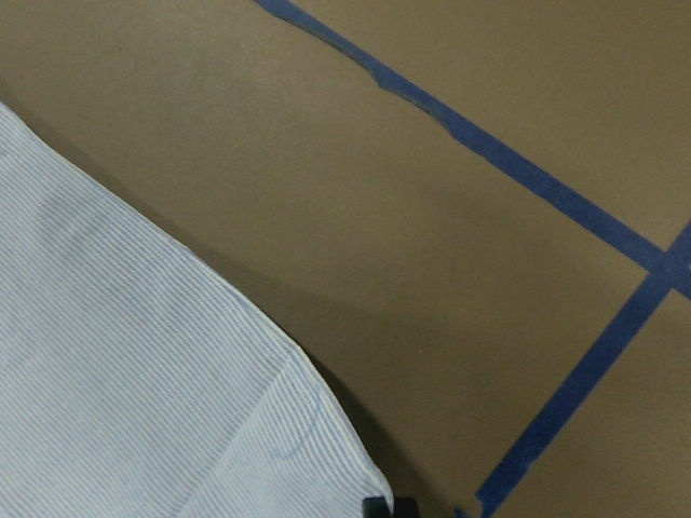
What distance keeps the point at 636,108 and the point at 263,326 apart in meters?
0.183

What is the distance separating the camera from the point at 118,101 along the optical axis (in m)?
0.254

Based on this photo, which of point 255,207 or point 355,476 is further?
point 255,207

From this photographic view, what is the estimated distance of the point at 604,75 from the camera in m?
0.209

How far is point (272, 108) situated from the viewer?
0.237 m

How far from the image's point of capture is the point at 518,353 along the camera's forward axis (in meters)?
0.205

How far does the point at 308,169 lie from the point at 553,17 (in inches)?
4.93

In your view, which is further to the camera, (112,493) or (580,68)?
(112,493)

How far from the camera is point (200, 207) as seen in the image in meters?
0.239

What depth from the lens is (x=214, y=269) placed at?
235 mm

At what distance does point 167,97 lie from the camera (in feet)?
0.815

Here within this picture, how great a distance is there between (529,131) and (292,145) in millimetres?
105

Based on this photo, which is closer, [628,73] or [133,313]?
[628,73]

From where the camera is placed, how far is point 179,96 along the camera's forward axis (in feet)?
0.811

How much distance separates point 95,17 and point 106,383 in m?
0.189

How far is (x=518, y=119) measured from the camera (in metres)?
0.214

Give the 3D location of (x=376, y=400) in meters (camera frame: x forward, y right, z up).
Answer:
(0.214, 0.013, -0.062)

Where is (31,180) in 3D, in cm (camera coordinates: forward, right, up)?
(25.7, -16.2, 4.0)

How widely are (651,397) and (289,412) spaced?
0.471 feet

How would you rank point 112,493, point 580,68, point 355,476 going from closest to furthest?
point 355,476
point 580,68
point 112,493

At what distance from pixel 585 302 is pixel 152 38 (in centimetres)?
24.0

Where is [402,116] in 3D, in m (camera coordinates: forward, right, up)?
(0.224, 0.025, 0.063)

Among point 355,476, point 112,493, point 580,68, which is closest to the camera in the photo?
point 355,476
